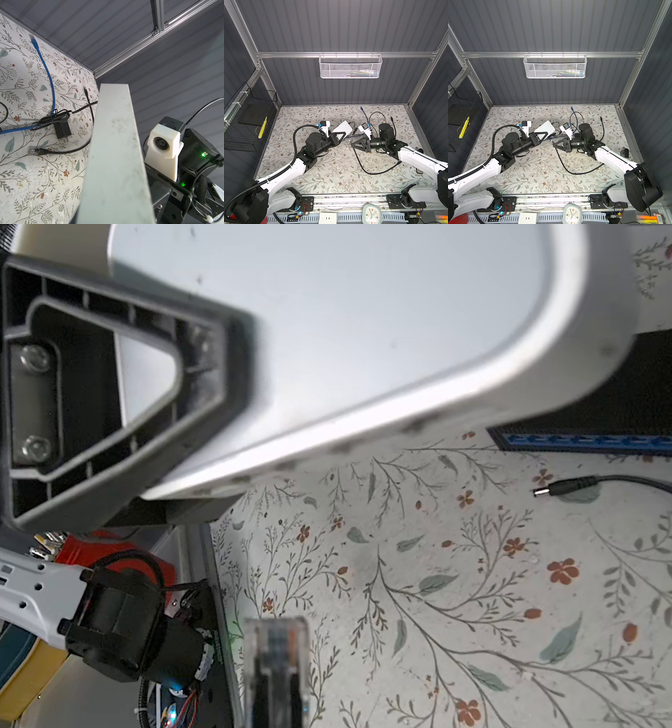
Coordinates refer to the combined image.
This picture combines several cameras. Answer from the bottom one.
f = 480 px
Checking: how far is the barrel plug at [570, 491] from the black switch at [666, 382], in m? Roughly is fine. About 0.07 metres apart.
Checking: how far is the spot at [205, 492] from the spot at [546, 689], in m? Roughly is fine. About 0.24 metres apart.
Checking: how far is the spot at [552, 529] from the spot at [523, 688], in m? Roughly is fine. About 0.10 metres apart.
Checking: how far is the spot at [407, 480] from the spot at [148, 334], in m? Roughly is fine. About 0.35 metres apart.
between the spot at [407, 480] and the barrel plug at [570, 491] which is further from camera The farther one is the spot at [407, 480].
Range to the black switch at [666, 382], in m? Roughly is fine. Maybe 0.29 metres.
